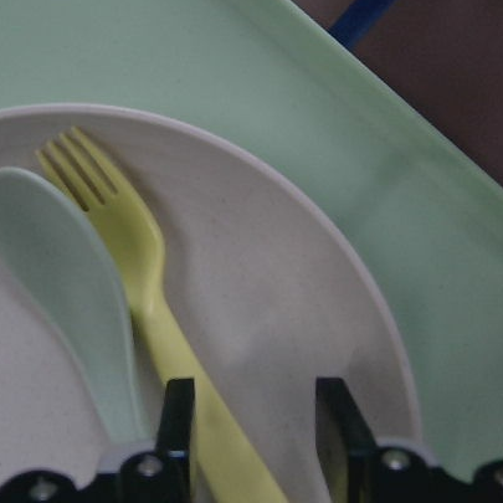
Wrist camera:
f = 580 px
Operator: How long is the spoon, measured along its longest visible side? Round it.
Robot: 8 cm
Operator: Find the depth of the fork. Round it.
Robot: 18 cm
